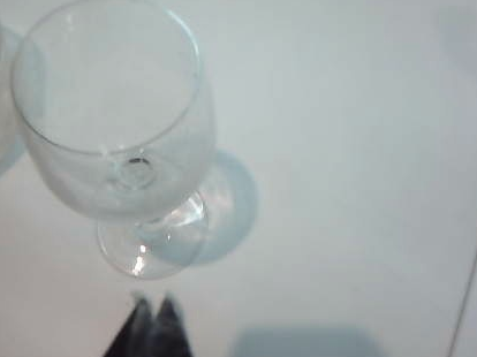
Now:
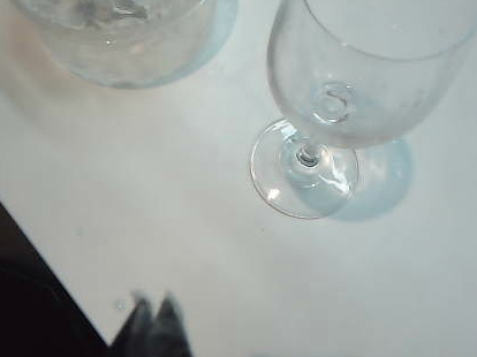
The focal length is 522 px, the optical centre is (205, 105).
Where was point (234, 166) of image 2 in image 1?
[83, 247]
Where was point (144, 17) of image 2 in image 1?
out of view
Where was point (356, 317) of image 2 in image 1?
out of view
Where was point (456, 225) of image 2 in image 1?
[308, 228]
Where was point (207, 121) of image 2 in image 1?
[44, 209]
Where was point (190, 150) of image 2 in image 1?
[33, 246]
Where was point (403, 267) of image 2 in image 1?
[272, 288]
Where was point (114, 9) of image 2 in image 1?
out of view
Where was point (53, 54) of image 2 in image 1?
out of view
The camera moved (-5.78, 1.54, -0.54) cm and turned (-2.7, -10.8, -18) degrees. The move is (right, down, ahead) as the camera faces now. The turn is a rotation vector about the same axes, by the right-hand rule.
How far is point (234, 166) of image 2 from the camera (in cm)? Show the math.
In image 1: (83, 247)
Lens distortion: small
With the camera's turn undone = (83, 247) rotated by (2.7, 10.8, 18) degrees = (150, 190)
Shift in x = 150 - 234 = -84 px
Pixels from centre = 150 - 205 = -55 px
Depth = (focal length * move right - pixels from centre * move ahead) / shift = (522 * (-5.78) - (-55) * (-0.54)) / (-84) = (-3017.16 - 29.7) / (-84) = -3046.86 / (-84) = 36.3 cm
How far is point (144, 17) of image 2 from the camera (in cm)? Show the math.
In image 1: out of view, so can't triangulate
Estimated depth ≈ 38.8 cm
